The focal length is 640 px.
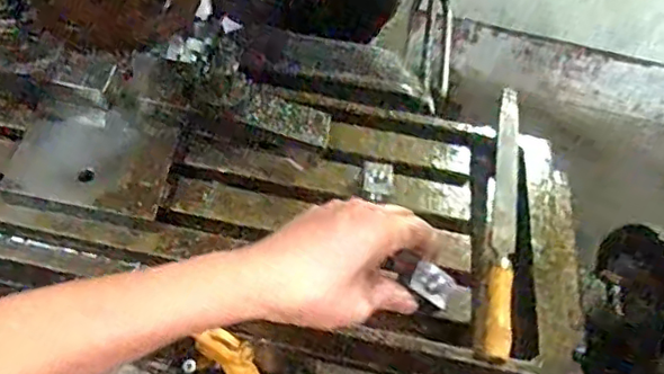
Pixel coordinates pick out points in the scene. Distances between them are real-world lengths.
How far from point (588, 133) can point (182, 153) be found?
5.513 ft

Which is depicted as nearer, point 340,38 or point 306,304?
point 306,304

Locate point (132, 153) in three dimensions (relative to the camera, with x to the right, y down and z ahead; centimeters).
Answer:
(-17.0, -2.8, 52.1)

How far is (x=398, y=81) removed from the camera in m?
0.642

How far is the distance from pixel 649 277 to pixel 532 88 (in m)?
1.463

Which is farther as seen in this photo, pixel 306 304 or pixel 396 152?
pixel 396 152

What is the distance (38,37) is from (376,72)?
0.310 metres

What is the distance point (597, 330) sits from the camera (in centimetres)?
60.9

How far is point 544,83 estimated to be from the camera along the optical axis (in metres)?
1.974

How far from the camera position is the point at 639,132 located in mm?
1935

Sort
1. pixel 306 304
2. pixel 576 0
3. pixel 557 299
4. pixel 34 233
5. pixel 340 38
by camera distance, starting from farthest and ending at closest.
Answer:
pixel 576 0 > pixel 340 38 > pixel 557 299 > pixel 34 233 > pixel 306 304

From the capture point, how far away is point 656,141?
1908 millimetres

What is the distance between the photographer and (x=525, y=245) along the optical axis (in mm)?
571

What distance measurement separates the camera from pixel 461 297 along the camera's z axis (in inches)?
20.66

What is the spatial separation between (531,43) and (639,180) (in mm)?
479

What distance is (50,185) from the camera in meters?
0.502

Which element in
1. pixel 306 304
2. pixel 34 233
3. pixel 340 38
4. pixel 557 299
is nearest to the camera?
pixel 306 304

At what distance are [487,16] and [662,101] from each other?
57.6 cm

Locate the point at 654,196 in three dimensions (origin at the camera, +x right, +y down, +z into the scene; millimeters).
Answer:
(840, 28, 1919)

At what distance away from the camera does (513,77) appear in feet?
6.432

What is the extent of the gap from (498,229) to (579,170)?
5.081ft

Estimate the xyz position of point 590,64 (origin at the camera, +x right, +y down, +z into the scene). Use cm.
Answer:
(68.5, -33.4, 194.0)
